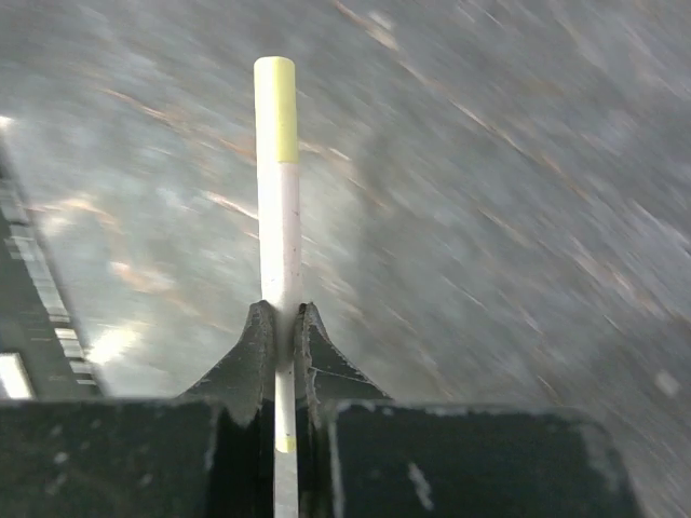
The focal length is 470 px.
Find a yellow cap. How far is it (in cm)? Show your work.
Location: (274, 69)
Edges: (274, 57), (277, 160)
Size in pixels = √((277 - 274)² + (160 - 57)²) = 103 px
Real size ≈ 2.9 cm
Depth = focal length · real size / size in pixels = 470 · 2.9 / 103 = 13.2 cm
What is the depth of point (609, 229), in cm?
16.0
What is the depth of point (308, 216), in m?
0.201
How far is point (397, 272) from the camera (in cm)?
18.7
